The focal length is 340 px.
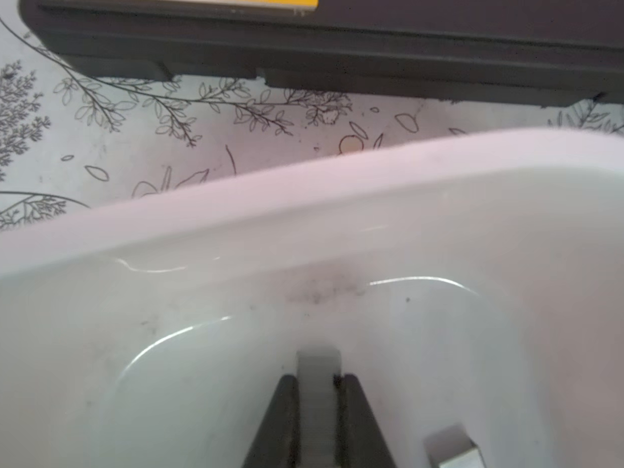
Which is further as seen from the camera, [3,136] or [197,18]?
[3,136]

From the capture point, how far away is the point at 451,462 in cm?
10.0

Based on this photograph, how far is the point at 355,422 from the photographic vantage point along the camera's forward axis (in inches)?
3.06

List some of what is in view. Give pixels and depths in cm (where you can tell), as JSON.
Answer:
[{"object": "white tray", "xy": [364, 171]}, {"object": "black case", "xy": [469, 41], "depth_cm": 9.3}]

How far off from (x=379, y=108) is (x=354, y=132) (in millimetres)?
12

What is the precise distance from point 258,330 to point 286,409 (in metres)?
0.028

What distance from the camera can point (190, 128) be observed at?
0.114 m

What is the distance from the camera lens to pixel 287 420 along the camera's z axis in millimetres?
79

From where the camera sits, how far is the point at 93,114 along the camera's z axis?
0.114 meters

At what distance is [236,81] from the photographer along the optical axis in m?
0.116

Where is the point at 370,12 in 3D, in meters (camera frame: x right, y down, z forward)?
(0.017, -0.060, 0.092)

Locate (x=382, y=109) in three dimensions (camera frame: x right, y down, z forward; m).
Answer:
(0.025, -0.041, 0.116)

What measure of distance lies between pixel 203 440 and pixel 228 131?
0.289ft

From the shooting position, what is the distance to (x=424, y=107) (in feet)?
0.380

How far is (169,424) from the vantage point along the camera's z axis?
10.2 cm

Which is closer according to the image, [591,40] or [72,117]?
[591,40]
